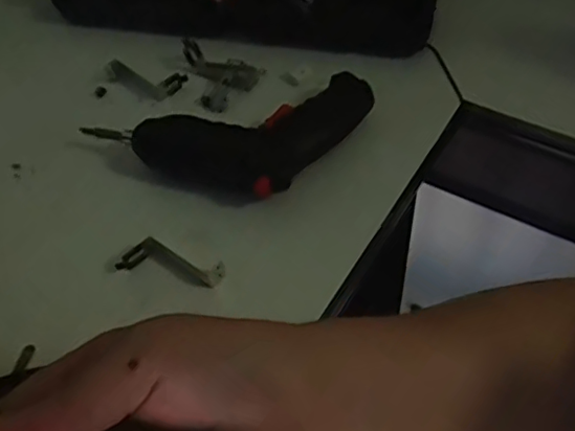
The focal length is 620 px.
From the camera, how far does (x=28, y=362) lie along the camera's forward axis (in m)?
0.375

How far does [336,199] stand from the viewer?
441 millimetres

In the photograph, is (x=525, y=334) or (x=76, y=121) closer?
(x=525, y=334)

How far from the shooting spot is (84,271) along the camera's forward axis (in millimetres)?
413

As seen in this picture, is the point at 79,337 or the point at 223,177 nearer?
the point at 79,337

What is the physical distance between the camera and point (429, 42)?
20.36 inches

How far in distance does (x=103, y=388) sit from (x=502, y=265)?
53.5cm

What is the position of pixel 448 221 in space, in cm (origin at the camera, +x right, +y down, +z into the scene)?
(16.8, 0.6, 64.7)

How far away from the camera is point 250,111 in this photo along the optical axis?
49.8cm

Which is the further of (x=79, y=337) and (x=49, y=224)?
(x=49, y=224)

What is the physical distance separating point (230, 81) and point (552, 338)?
0.327 meters

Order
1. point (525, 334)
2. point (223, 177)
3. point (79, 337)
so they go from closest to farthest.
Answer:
point (525, 334)
point (79, 337)
point (223, 177)

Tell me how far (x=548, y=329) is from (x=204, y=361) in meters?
0.171

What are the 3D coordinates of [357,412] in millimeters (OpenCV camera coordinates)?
(25, 72, 224)

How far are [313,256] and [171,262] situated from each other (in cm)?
9.3

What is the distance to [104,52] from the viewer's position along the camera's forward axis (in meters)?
0.550

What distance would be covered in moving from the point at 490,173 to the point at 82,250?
1.130ft

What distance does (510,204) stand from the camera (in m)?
0.577

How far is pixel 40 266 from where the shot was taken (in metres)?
0.416

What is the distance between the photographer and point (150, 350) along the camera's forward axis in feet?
0.659

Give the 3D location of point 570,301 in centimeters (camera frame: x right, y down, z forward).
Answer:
(14.0, 4.3, 30.5)

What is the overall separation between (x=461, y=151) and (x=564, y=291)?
0.250 meters

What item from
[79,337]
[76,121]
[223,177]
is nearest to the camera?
[79,337]
